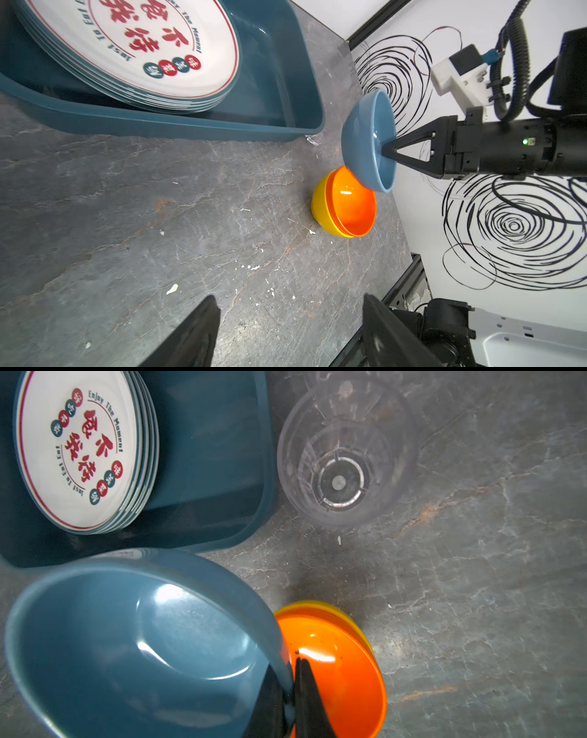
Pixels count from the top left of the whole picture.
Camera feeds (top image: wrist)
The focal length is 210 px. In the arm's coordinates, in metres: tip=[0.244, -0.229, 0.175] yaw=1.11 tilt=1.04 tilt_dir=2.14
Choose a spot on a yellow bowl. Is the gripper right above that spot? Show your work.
Yellow bowl: at (320, 203)
Spot straight below the gripper: (180, 286)
Gap right in the picture ≈ 0.178 m
Gap up in the picture ≈ 0.106 m
Picture right, in the arm's axes = (cos(yaw), sin(yaw)) = (cos(1.11), sin(1.11)) = (0.445, 0.896)
Picture up, in the arm's axes = (-sin(yaw), cos(yaw)) = (-0.896, 0.445)
Move = gap right × picture right + gap up × picture up = 0.178 × (0.445, 0.896) + 0.106 × (-0.896, 0.445) = (-0.016, 0.207) m
Target = tip + move = (0.244, -0.229) + (-0.016, 0.207) = (0.228, -0.022) m
Distance to move = √((-0.016)² + 0.207²) = 0.208 m
Lined up (within 0.02 m)? 0.208 ≥ 0.02, so no
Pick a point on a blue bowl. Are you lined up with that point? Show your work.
Blue bowl: at (366, 149)
Spot straight below the gripper: (180, 286)
Gap right in the picture ≈ 0.122 m
Gap up in the picture ≈ 0.129 m
Picture right, in the arm's axes = (cos(yaw), sin(yaw)) = (cos(1.11), sin(1.11)) = (0.445, 0.896)
Picture up, in the arm's axes = (-sin(yaw), cos(yaw)) = (-0.896, 0.445)
Move = gap right × picture right + gap up × picture up = 0.122 × (0.445, 0.896) + 0.129 × (-0.896, 0.445) = (-0.061, 0.167) m
Target = tip + move = (0.244, -0.229) + (-0.061, 0.167) = (0.183, -0.062) m
Distance to move = √((-0.061)² + 0.167²) = 0.178 m
Lined up (within 0.02 m)? 0.178 ≥ 0.02, so no
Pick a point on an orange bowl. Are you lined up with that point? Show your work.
Orange bowl: at (352, 203)
Spot straight below the gripper: (180, 286)
Gap right in the picture ≈ 0.258 m
Gap up in the picture ≈ 0.119 m
Picture right, in the arm's axes = (cos(yaw), sin(yaw)) = (cos(1.11), sin(1.11)) = (0.445, 0.896)
Picture up, in the arm's axes = (-sin(yaw), cos(yaw)) = (-0.896, 0.445)
Move = gap right × picture right + gap up × picture up = 0.258 × (0.445, 0.896) + 0.119 × (-0.896, 0.445) = (0.008, 0.284) m
Target = tip + move = (0.244, -0.229) + (0.008, 0.284) = (0.252, 0.055) m
Distance to move = √(0.008² + 0.284²) = 0.284 m
Lined up (within 0.02 m)? 0.284 ≥ 0.02, so no
